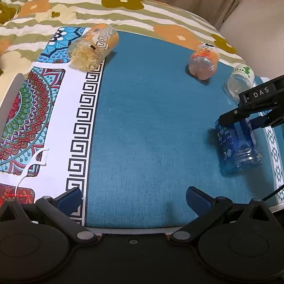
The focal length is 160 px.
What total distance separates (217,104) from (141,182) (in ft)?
0.743

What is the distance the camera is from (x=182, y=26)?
0.777m

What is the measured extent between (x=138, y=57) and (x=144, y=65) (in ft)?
0.089

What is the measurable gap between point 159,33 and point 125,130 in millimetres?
703

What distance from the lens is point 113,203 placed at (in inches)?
7.13

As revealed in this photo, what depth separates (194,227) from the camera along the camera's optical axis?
2.54 inches

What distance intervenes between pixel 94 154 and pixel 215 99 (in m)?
0.261

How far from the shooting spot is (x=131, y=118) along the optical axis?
0.233 metres

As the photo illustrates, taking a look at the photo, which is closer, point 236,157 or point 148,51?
point 236,157

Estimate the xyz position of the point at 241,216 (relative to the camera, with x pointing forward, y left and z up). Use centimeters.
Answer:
(7.0, -5.5, -3.9)

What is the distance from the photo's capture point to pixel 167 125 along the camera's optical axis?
9.64 inches

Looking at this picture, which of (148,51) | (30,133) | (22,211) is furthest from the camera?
(148,51)

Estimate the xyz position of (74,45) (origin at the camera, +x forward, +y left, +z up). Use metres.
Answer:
(0.199, 0.099, 0.148)

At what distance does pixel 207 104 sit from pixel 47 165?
0.285 meters

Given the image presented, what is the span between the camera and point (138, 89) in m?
0.258

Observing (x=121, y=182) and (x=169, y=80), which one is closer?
(x=121, y=182)

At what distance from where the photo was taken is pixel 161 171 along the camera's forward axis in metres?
0.214

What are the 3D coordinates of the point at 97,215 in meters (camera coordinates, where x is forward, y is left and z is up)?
(0.169, 0.051, -0.085)

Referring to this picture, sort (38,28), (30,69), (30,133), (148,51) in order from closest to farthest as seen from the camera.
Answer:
(30,133) < (148,51) < (30,69) < (38,28)

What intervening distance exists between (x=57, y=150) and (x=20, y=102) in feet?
0.317

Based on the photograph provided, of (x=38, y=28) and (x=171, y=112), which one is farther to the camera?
(x=38, y=28)

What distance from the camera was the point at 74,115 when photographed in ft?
0.689

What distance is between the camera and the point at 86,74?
0.242 meters
